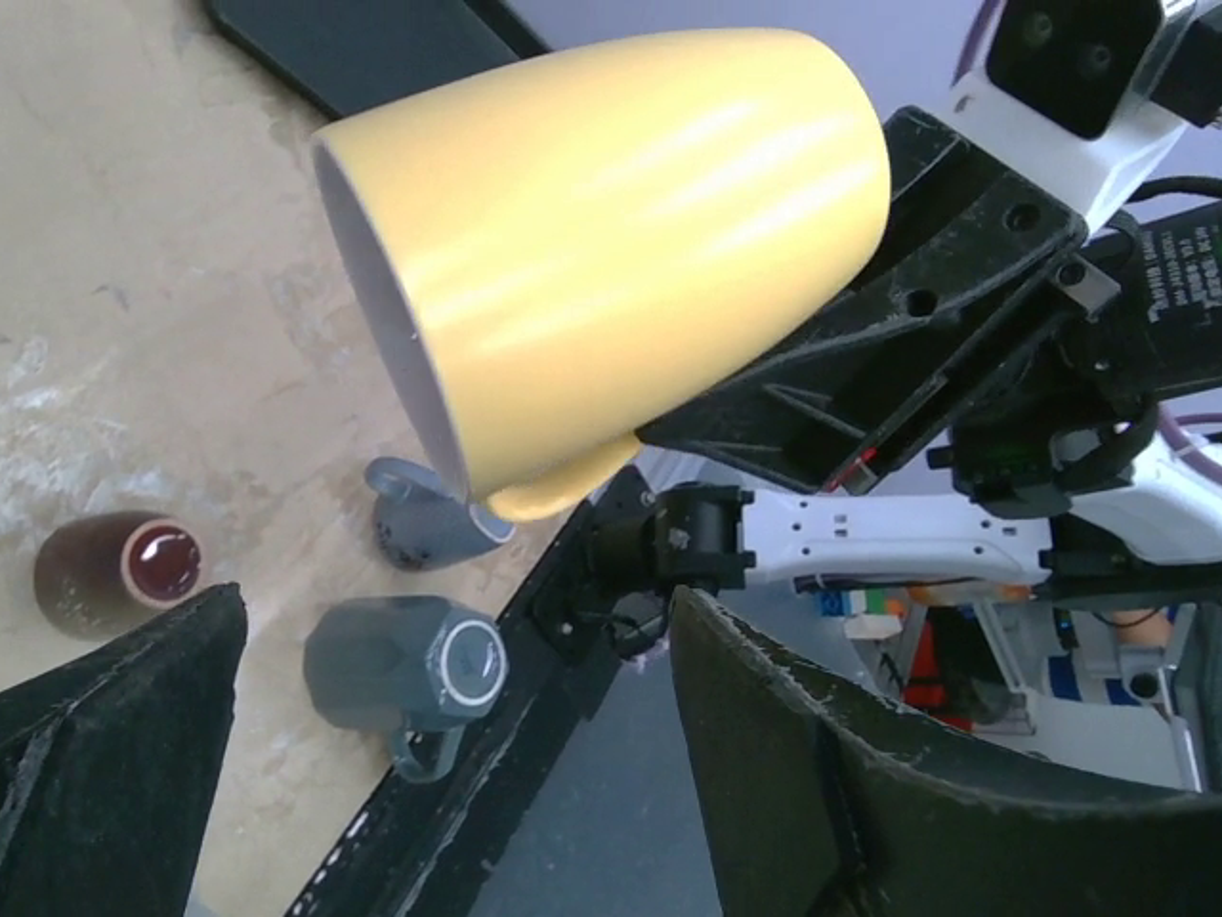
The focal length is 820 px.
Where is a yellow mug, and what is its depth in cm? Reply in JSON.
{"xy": [608, 209], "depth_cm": 14.2}
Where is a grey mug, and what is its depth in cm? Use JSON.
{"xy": [405, 667], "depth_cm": 44.8}
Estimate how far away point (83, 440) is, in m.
0.440
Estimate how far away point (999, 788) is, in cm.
6.0
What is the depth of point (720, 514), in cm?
59.7
